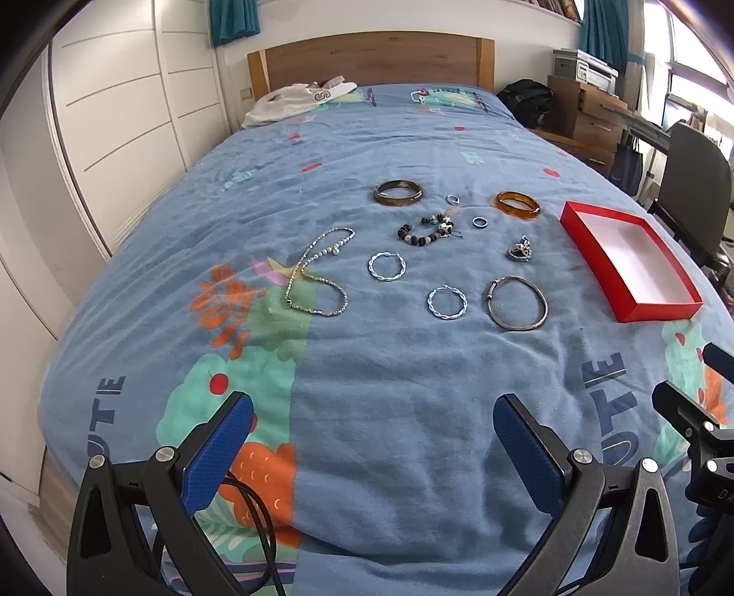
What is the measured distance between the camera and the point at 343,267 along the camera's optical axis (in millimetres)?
310

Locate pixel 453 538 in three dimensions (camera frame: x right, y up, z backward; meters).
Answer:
(0.056, -0.157, -0.144)

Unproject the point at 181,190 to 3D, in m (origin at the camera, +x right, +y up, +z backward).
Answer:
(-0.529, 0.338, -0.597)

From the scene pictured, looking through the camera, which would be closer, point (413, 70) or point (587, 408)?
point (587, 408)

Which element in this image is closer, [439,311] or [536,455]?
[536,455]

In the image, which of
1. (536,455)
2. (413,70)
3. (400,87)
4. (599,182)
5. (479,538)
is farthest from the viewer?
(413,70)

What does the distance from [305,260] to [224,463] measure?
27.1 centimetres

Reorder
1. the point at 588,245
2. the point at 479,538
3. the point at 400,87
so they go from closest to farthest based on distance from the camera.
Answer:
the point at 479,538 → the point at 588,245 → the point at 400,87

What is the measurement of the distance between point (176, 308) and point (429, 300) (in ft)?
1.01

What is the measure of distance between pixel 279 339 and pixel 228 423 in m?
0.17

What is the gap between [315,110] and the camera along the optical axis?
108.0 cm

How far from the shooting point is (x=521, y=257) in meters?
0.30

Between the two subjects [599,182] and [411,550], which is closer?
[411,550]

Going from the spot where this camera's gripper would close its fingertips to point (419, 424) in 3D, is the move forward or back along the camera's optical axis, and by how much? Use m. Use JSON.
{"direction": "forward", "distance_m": 0.067}

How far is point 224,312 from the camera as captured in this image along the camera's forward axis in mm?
283

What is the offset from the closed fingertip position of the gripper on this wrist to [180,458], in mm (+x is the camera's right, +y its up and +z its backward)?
(-56, -8, 70)

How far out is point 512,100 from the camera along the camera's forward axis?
3.972ft

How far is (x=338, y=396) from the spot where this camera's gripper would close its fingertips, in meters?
0.10

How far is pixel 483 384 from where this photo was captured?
0.21 m

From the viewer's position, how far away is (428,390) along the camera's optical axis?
0.21 meters

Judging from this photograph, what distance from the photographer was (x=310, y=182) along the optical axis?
46.7 centimetres

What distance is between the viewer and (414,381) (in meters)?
0.22

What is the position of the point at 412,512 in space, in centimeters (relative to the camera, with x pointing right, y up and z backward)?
(2.8, -13.9, -15.9)

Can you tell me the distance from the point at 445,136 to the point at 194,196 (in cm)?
67.6

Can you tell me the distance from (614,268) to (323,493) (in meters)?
0.37

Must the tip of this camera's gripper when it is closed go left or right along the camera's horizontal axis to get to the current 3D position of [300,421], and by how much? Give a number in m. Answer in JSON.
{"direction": "left", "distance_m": 0.056}

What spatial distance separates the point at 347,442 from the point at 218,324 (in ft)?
0.62
